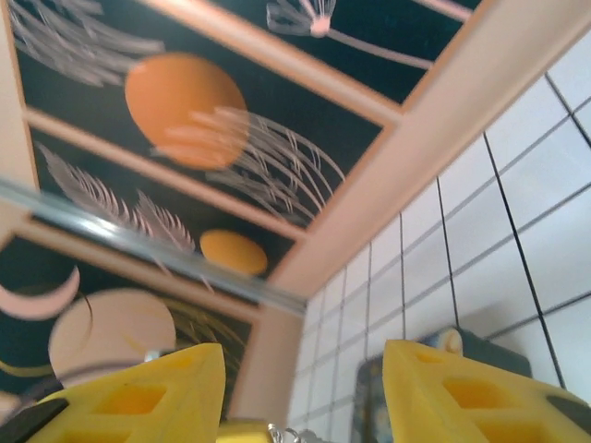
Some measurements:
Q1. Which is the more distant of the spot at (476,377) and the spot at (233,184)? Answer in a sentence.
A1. Of the two, the spot at (476,377) and the spot at (233,184), the farther is the spot at (233,184).

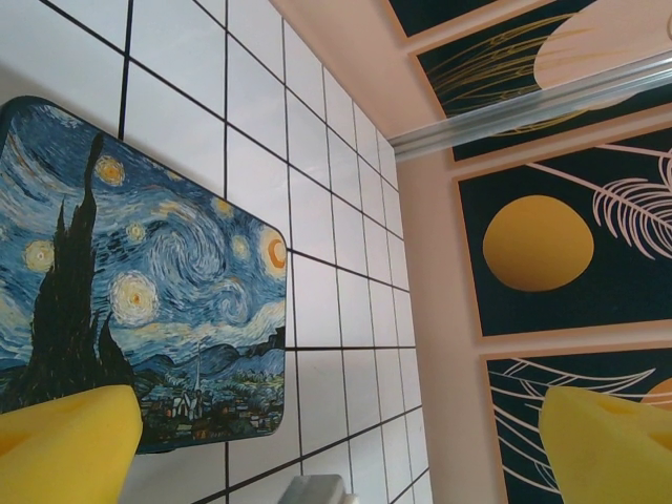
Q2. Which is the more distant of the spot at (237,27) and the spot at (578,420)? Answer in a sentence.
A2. Of the two, the spot at (237,27) and the spot at (578,420), the farther is the spot at (237,27).

